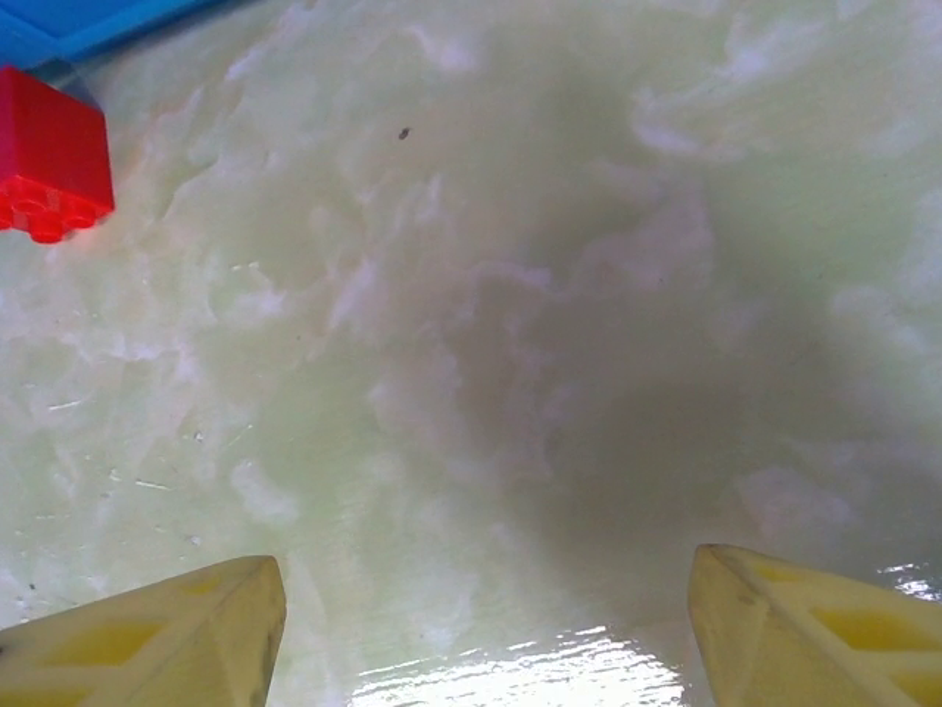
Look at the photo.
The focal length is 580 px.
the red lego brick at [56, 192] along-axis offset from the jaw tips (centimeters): 11.4
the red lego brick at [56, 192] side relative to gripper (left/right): left
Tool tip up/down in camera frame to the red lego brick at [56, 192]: up
